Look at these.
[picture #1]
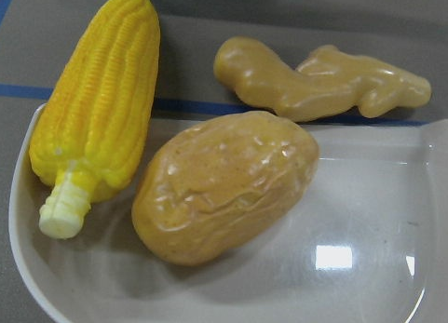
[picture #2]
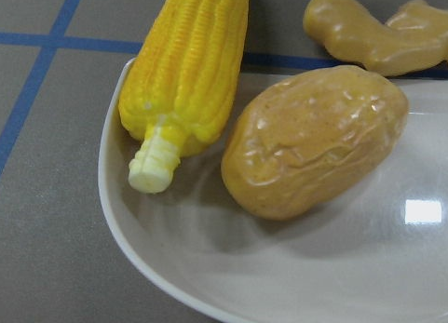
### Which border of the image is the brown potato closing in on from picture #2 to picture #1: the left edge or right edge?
left edge

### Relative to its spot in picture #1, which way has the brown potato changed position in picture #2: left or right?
right

